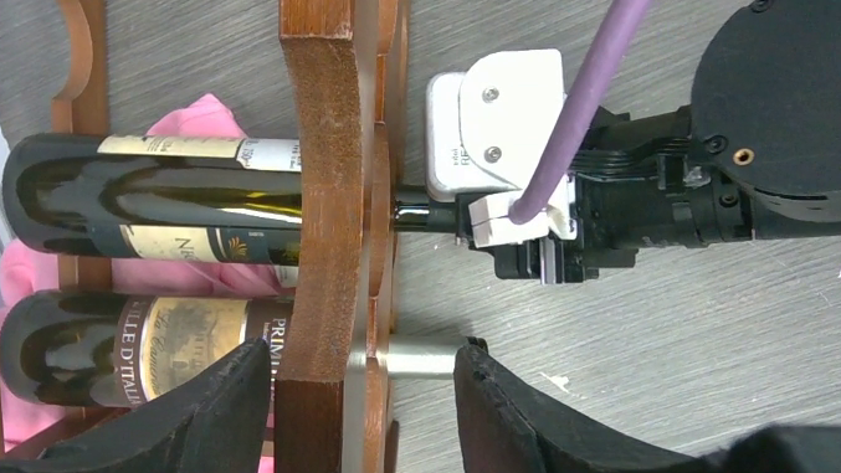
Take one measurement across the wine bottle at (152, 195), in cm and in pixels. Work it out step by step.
True size ≈ 6.9 cm
Edges: (149, 257), (155, 136)
Size in the image = √((155 − 149)² + (257 − 136)²) = 121 px
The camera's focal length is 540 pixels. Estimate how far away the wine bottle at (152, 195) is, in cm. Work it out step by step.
Distance = focal length × true size ÷ size in the image = 540 × 6.9 ÷ 121 = 30.8 cm
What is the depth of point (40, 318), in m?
0.320
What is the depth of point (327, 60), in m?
0.111
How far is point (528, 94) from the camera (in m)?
0.174
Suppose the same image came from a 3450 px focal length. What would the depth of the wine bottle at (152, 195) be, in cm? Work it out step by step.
Distance = focal length × true size ÷ size in the image = 3450 × 6.9 ÷ 121 = 196.7 cm
